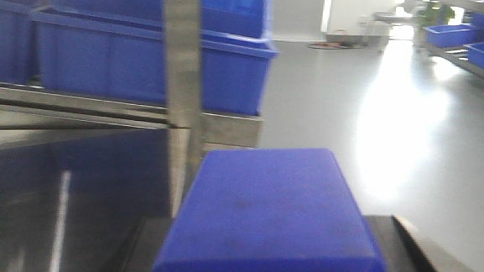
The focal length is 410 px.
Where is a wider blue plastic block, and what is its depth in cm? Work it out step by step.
Pixel: (263, 263)
Edges: (161, 247), (377, 247)
Apparent size = 377 - 161 = 216 px
True size: about 4.0 cm
Depth = focal length * true size / apparent size = 410 * 4.0 / 216 = 7.6 cm
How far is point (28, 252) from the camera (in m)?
0.474
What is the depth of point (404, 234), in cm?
10.2
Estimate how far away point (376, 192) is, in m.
1.959
